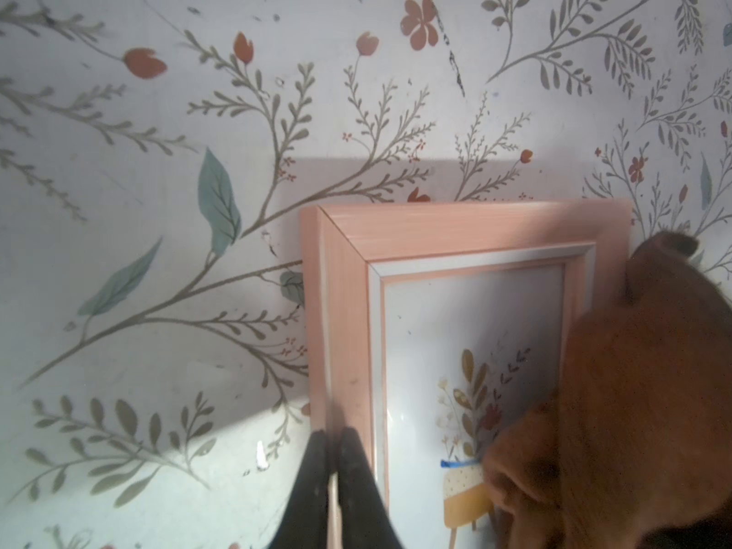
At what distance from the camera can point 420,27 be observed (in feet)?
0.350

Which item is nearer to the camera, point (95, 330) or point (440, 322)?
point (95, 330)

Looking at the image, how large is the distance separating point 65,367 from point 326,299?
72 mm

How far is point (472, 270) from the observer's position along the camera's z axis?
11.4cm

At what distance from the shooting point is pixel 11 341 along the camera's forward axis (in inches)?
2.84

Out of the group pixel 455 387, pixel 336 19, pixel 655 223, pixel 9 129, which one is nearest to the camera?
pixel 9 129

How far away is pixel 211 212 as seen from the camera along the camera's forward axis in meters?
0.087

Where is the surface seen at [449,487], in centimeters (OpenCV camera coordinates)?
(3.3, 8.1, 12.9)

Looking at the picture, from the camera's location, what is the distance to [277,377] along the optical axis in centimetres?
10.2

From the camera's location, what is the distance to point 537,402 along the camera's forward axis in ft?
0.476

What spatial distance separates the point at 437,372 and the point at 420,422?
0.74 inches

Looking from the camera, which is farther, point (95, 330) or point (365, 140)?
point (365, 140)

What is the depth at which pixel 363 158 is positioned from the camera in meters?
0.104

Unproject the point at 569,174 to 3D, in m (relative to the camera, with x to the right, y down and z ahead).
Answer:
(0.093, -0.043, 0.148)

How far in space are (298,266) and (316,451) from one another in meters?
0.051

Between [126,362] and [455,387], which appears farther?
[455,387]

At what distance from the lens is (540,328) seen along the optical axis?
0.138 m

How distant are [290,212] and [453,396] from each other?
8.9 centimetres

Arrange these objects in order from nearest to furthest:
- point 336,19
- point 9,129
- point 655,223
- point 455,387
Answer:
point 9,129 < point 336,19 < point 455,387 < point 655,223

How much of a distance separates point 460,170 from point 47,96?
0.126 m

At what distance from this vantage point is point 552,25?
132 mm

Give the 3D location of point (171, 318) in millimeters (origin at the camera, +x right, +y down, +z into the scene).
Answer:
(-57, 12, 86)

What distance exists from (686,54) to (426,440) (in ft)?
0.732
